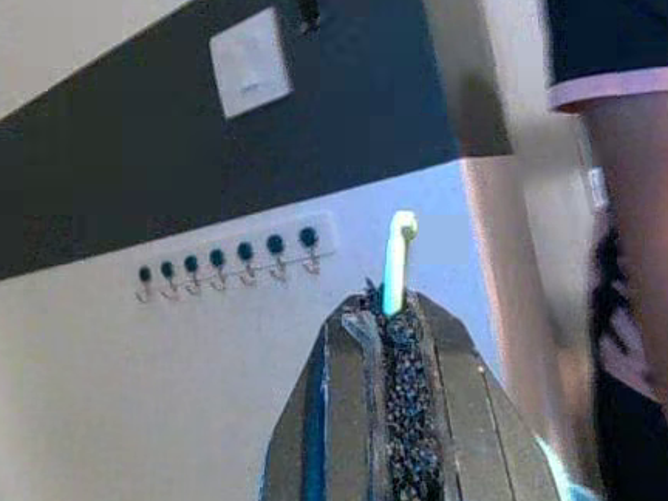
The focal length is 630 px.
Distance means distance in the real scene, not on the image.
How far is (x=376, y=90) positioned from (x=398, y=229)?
1.289 feet

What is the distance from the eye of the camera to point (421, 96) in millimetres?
471

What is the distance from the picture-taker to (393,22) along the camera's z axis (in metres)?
0.477

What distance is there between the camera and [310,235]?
0.545 meters

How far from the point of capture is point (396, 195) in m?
0.494

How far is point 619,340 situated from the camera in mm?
564

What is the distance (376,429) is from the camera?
76mm

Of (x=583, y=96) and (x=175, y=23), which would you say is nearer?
(x=583, y=96)

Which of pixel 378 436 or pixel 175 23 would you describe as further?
pixel 175 23

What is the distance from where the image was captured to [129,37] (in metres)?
0.657

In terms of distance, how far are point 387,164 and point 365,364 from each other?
16.51 inches

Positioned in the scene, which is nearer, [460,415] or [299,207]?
[460,415]

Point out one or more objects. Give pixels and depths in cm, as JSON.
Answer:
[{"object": "wall switch", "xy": [251, 61], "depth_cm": 55.6}]

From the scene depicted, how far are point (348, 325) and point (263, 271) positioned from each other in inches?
19.48

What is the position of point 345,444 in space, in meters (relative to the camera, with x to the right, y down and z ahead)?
(0.001, 0.022, 0.073)

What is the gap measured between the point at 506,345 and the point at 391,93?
0.211 m

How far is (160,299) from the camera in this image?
0.678m

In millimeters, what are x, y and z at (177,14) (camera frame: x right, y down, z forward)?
(-155, -233, 608)
